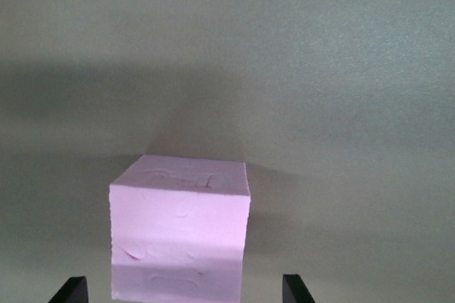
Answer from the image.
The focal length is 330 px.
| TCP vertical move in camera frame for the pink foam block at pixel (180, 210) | up |
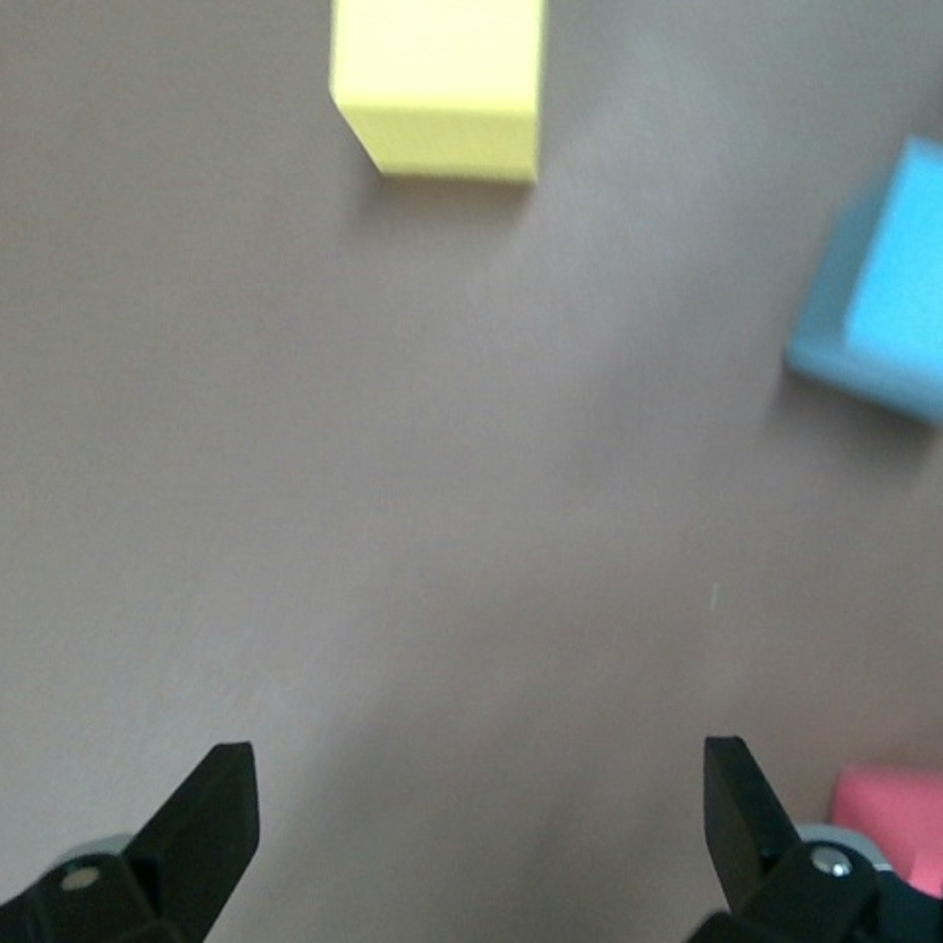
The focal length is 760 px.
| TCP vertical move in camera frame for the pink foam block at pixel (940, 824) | down |
